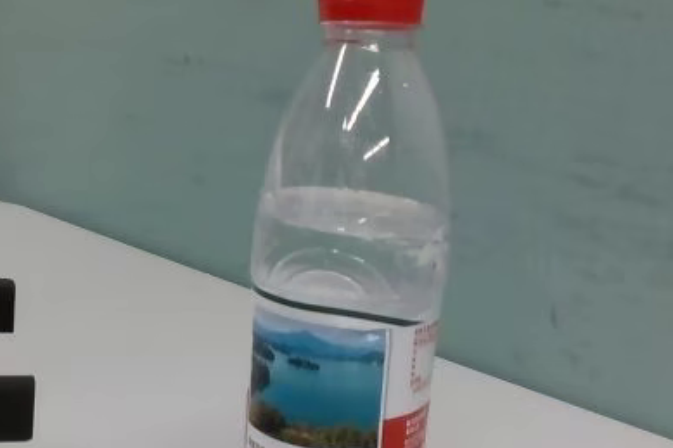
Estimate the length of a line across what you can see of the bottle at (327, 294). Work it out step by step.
Physical size ≈ 5.9 cm
Edge pixels: (254, 287), (439, 306)
Size in pixels = √((439 − 254)² + (306 − 287)²) = 186 px
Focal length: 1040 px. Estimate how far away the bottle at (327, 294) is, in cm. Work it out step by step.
Distance from the camera = focal length × physical size ÷ size in pixels = 1040 × 5.9 ÷ 186 = 33.0 cm
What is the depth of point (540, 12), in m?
0.57
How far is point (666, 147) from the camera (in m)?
0.54
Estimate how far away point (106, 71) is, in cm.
89.8
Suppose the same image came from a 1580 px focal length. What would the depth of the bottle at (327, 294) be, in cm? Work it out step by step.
Distance from the camera = focal length × physical size ÷ size in pixels = 1580 × 5.9 ÷ 186 = 50.1 cm
